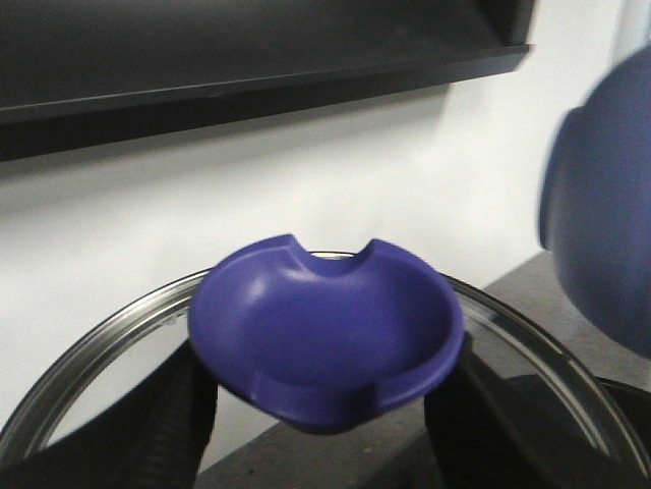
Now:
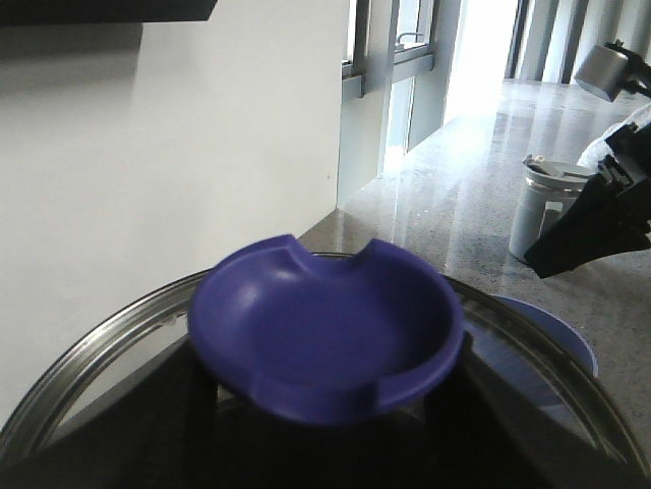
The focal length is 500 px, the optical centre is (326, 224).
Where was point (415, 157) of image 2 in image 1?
out of view
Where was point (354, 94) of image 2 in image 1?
hidden
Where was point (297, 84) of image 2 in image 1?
[556, 113]
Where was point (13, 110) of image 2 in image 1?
[369, 143]
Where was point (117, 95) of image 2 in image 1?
[426, 130]
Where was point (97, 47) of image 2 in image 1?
[421, 95]
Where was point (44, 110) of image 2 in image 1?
[384, 143]
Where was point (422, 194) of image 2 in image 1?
out of view
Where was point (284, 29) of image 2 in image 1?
[553, 65]
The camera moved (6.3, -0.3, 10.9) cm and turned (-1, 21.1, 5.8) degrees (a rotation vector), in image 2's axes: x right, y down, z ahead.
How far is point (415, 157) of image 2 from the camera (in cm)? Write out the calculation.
Match in image 1: out of view, so can't triangulate
Depth ≈ 110.5 cm
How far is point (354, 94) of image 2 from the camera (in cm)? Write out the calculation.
Match in image 1: hidden, so can't triangulate
Depth ≈ 163.2 cm
